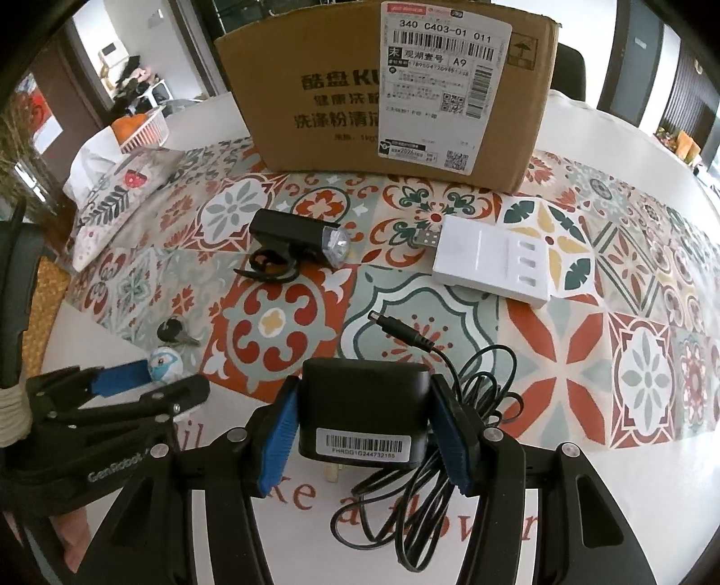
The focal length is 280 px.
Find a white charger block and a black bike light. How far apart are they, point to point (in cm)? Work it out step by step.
White charger block: pixel (483, 257), depth: about 15.6 cm
Black bike light: pixel (288, 238), depth: about 16.9 cm
Offset across the image: about 12.1 cm
Depth offset = 16.9 - 15.6 = 1.3 cm
Distance = sqrt(offset across the image^2 + depth offset^2) = sqrt(12.1^2 + 1.3^2) = 12.2 cm
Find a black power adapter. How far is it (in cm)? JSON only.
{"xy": [363, 411], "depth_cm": 10.0}
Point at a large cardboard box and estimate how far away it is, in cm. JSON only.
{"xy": [311, 82], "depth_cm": 14.5}
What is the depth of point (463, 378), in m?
0.14
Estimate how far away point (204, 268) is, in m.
0.20
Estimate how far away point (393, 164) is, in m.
0.20
